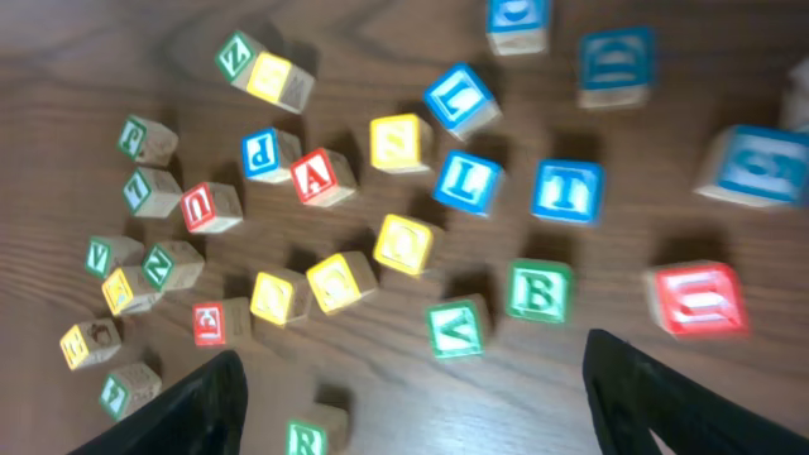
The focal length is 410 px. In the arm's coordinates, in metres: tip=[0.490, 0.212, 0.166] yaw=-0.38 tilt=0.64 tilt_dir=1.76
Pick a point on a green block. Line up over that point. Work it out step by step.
Green block: at (540, 283)
Where the gripper would land: (504, 309)
Gap right in the image ~ 0.023 m
Gap up in the image ~ 0.017 m
Image right, in the arm's axes = (cos(yaw), sin(yaw)) = (cos(-0.38), sin(-0.38)) = (0.929, -0.371)
Image up, in the arm's axes = (-sin(yaw), cos(yaw)) = (0.371, 0.929)
Move = gap right * image right + gap up * image up = 0.023 * (0.929, -0.371) + 0.017 * (0.371, 0.929) = (0.028, 0.007) m
Target = tip + move = (0.490, 0.212) + (0.028, 0.007) = (0.518, 0.219) m
Distance to move = sqrt(0.028**2 + 0.007**2) = 0.029 m
Already lined up (within 0.02 m)? 0.029 >= 0.02, so no
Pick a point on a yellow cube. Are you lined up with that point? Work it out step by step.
Yellow cube: at (400, 132)
Where the gripper would land: (504, 309)
Gap right in the image ~ -0.054 m
Gap up in the image ~ 0.106 m
Image right, in the arm's axes = (cos(yaw), sin(yaw)) = (cos(-0.38), sin(-0.38)) = (0.929, -0.371)
Image up, in the arm's axes = (-sin(yaw), cos(yaw)) = (0.371, 0.929)
Move = gap right * image right + gap up * image up = -0.054 * (0.929, -0.371) + 0.106 * (0.371, 0.929) = (-0.011, 0.119) m
Target = tip + move = (0.490, 0.212) + (-0.011, 0.119) = (0.479, 0.331) m
Distance to move = sqrt((-0.011)**2 + 0.119**2) = 0.120 m
Lined up (within 0.02 m)? 0.120 >= 0.02, so no
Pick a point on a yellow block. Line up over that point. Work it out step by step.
Yellow block: at (273, 67)
Where the gripper would land: (504, 309)
Gap right in the image ~ -0.148 m
Gap up in the image ~ 0.164 m
Image right, in the arm's axes = (cos(yaw), sin(yaw)) = (cos(-0.38), sin(-0.38)) = (0.929, -0.371)
Image up, in the arm's axes = (-sin(yaw), cos(yaw)) = (0.371, 0.929)
Move = gap right * image right + gap up * image up = -0.148 * (0.929, -0.371) + 0.164 * (0.371, 0.929) = (-0.077, 0.207) m
Target = tip + move = (0.490, 0.212) + (-0.077, 0.207) = (0.413, 0.419) m
Distance to move = sqrt((-0.077)**2 + 0.207**2) = 0.221 m
Already lined up (within 0.02 m)? 0.221 >= 0.02, so no
